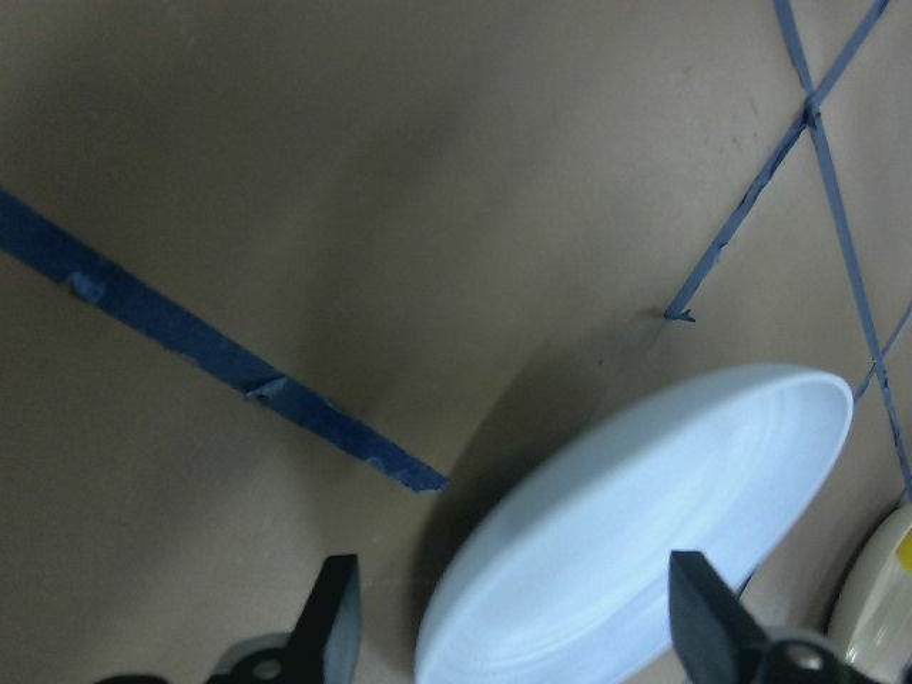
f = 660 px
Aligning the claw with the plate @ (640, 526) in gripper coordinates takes 7.0 cm right and 4.1 cm down.
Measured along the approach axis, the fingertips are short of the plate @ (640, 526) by 13.9 cm.
